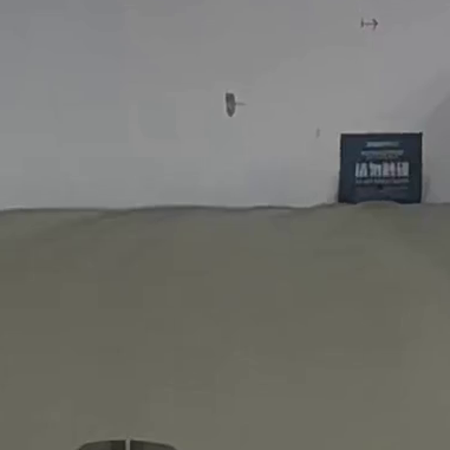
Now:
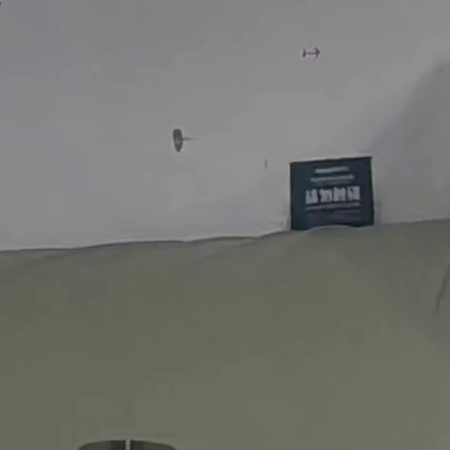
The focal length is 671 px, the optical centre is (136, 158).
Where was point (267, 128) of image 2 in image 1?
[319, 97]
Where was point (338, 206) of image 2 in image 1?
[387, 181]
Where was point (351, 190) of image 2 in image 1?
[400, 166]
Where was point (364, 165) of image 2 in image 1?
[415, 141]
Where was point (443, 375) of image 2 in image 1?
out of view
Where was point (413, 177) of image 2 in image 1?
out of view
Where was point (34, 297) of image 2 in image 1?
[80, 256]
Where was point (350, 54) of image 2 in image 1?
[406, 28]
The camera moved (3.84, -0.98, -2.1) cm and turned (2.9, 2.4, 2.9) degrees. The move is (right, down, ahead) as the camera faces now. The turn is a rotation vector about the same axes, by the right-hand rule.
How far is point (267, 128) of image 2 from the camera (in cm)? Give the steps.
Same point in image 1: (319, 97)
Lens distortion: too large to triangulate
Depth ≈ 128.5 cm
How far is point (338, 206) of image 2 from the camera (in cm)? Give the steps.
Same point in image 1: (387, 181)
Lens distortion: too large to triangulate
Depth ≈ 132.1 cm
